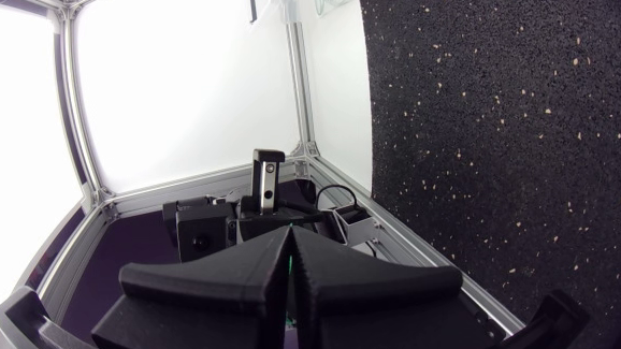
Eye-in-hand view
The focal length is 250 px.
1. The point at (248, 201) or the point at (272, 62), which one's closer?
point at (248, 201)
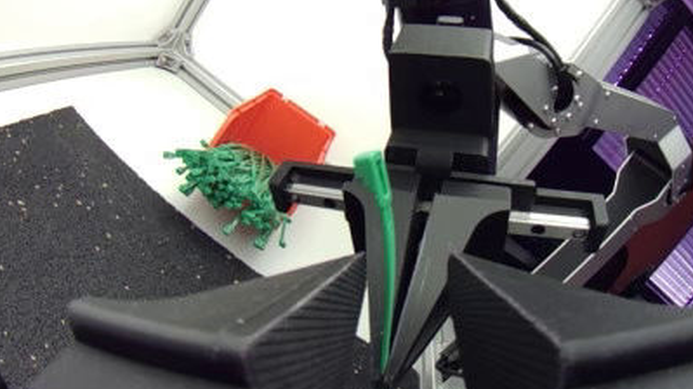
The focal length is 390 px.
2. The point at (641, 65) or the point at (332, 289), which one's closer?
point at (332, 289)
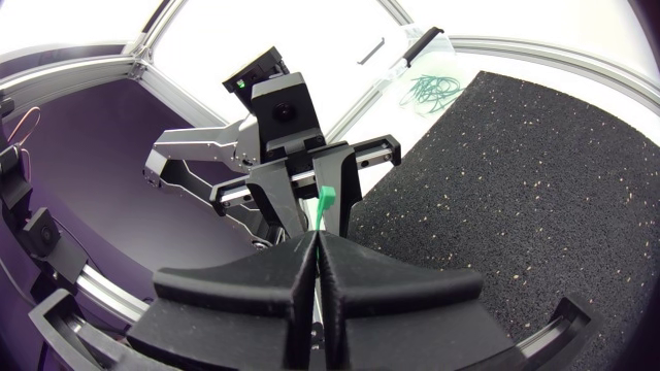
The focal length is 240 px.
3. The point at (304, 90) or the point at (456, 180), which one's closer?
point at (304, 90)
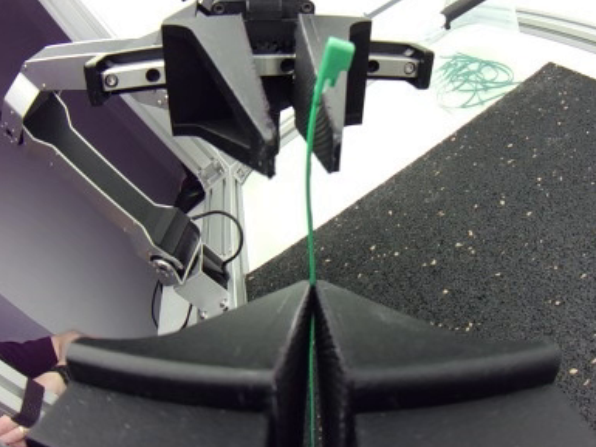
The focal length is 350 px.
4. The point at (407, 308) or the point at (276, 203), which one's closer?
point at (407, 308)
